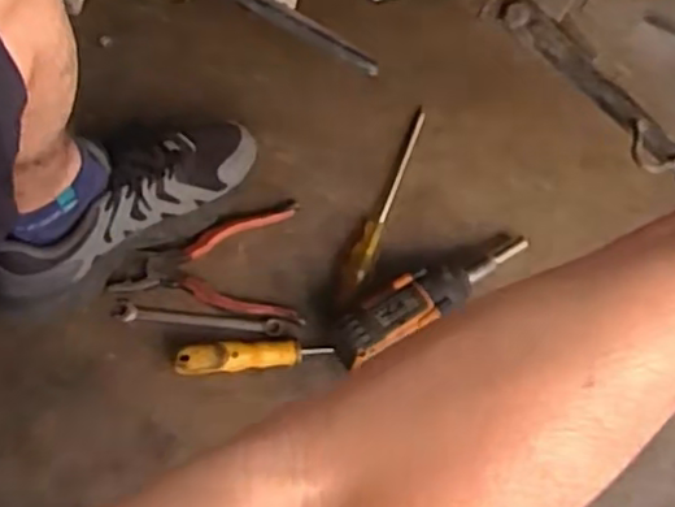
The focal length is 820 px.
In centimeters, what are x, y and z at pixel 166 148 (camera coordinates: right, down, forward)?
(-16.1, -9.8, 77.4)

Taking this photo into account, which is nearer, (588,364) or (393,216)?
(588,364)

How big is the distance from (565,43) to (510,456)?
493 mm

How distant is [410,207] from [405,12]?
22.3 cm

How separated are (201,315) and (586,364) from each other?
557 millimetres

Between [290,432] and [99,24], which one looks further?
[99,24]

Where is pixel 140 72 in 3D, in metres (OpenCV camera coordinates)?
(-0.215, -0.198, 0.899)

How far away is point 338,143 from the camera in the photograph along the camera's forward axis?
864 mm

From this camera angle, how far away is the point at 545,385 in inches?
10.73

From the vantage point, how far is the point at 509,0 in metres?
0.68

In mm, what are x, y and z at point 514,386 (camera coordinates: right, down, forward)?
(59, 44, 274)

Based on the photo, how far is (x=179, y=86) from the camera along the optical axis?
0.88 metres

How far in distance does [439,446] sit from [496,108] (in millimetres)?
659

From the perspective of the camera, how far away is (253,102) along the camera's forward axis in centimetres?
87.6

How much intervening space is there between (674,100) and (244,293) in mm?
500

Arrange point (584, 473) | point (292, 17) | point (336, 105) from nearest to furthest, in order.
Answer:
point (584, 473)
point (292, 17)
point (336, 105)

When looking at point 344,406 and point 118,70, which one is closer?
point 344,406

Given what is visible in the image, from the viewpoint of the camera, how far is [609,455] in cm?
27.5

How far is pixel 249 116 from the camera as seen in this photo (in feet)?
2.86

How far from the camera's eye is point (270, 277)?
0.80 metres

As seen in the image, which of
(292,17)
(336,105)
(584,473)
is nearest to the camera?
(584,473)

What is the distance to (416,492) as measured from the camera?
26.4 centimetres

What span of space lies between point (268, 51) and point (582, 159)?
352 mm
